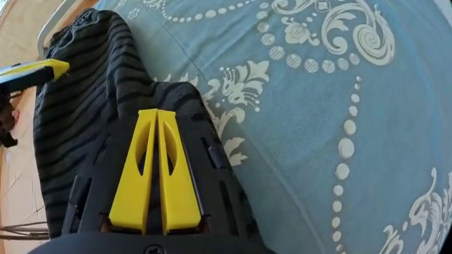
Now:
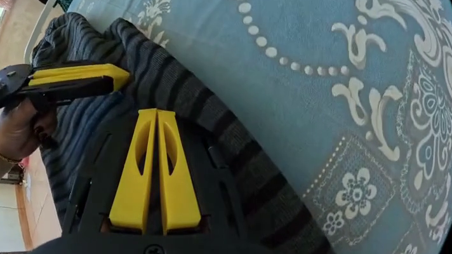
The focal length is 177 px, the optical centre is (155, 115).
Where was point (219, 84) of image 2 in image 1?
[281, 247]
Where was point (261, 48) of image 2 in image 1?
[333, 229]
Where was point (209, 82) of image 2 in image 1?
[273, 241]
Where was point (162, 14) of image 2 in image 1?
[247, 108]
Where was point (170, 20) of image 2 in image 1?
[257, 126]
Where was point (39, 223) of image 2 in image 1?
[11, 189]
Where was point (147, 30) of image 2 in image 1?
[220, 120]
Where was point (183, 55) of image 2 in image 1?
[259, 193]
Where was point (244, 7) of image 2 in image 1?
[342, 169]
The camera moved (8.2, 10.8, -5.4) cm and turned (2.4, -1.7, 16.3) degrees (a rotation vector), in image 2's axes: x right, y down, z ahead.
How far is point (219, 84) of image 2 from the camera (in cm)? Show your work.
Match in image 1: (281, 247)
Lens distortion: too large to triangulate
Depth ≈ 14.9 cm
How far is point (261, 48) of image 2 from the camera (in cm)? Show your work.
Match in image 1: (333, 229)
Lens distortion: too large to triangulate
Depth ≈ 12.8 cm
